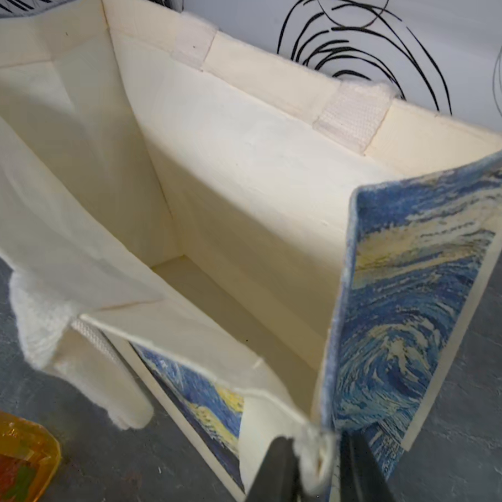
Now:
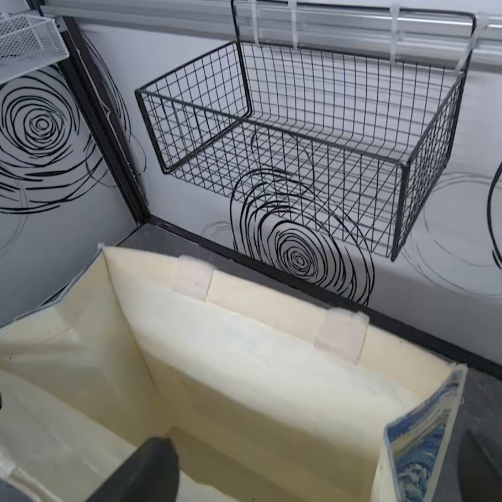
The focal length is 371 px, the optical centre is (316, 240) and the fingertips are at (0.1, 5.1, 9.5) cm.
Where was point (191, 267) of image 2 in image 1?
[192, 25]
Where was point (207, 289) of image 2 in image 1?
[205, 55]
